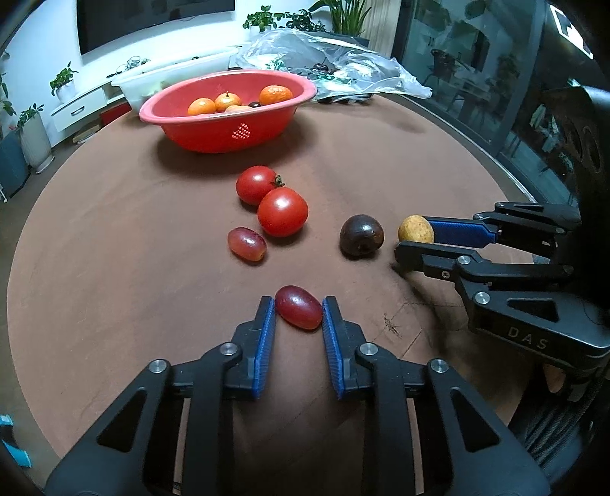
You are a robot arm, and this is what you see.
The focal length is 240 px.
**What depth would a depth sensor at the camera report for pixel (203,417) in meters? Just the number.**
0.048

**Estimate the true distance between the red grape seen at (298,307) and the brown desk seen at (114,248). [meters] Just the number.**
0.171

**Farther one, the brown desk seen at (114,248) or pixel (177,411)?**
brown desk seen at (114,248)

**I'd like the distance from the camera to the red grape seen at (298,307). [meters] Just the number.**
0.133

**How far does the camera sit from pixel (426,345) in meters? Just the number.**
0.131

